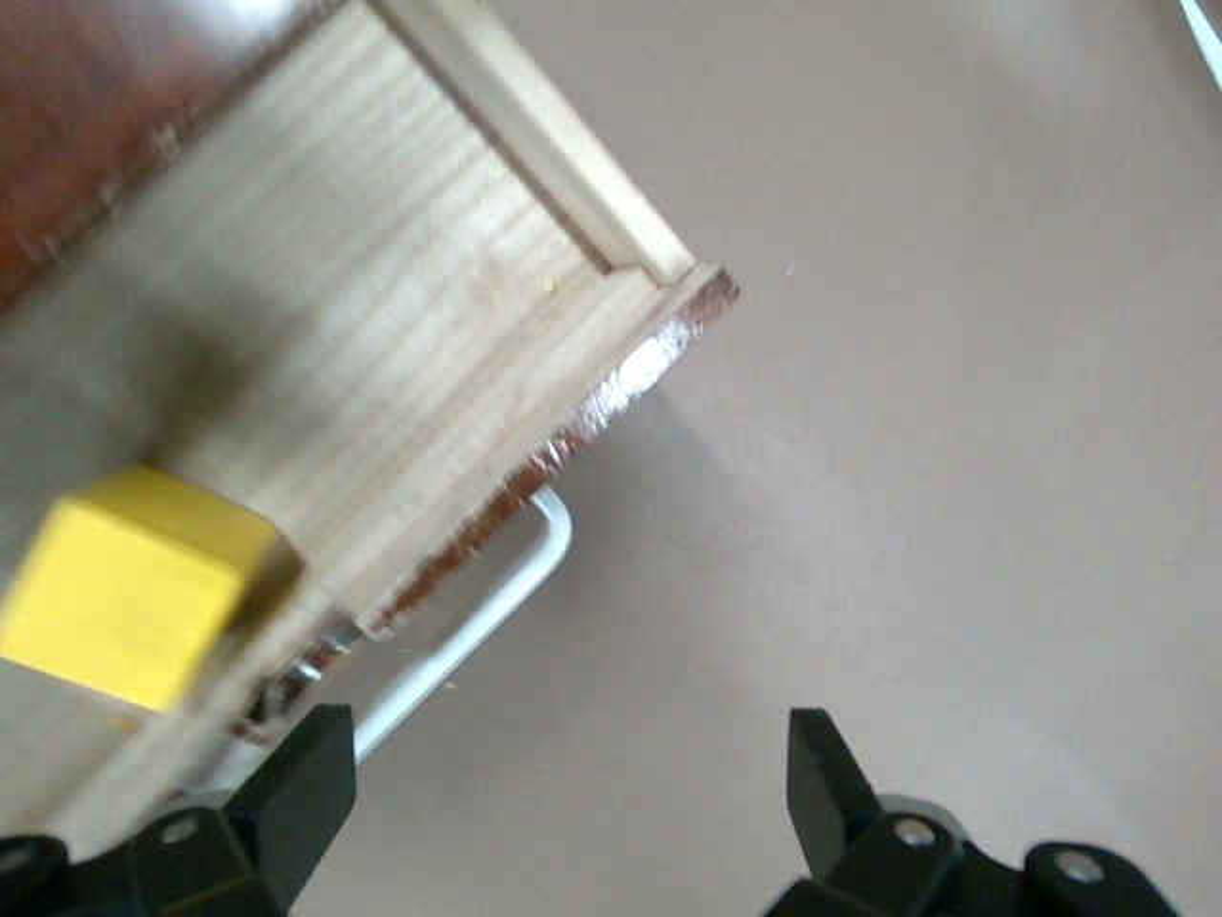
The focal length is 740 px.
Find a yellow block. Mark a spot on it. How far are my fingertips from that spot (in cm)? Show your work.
Where the fingertips would meet: at (570, 746), depth ≈ 16.4 cm
Yellow block: at (138, 572), depth ≈ 20.0 cm
Forward = object depth - fingertip depth = 20.0 - 16.4 = 3.6 cm
Right of the fingertips ≈ -12.0 cm
Down from the fingertips ≈ -3.4 cm
Straight-line distance = √(forward² + right² + down²) = √(3.6² + (-12.0)² + (-3.4)²) = 13.0 cm
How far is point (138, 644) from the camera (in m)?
0.203
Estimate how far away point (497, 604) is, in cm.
26.7
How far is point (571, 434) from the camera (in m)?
0.200
